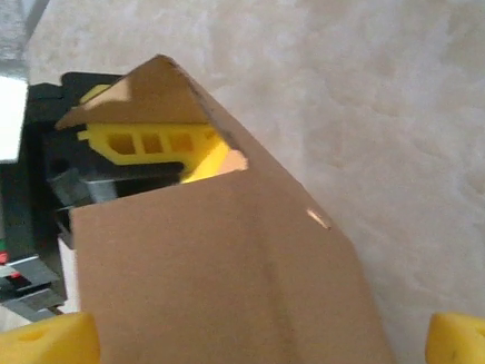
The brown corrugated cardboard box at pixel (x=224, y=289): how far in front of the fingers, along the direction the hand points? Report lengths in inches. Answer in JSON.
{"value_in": 0.5}
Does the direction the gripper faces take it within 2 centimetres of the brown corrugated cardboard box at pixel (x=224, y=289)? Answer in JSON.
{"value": true}
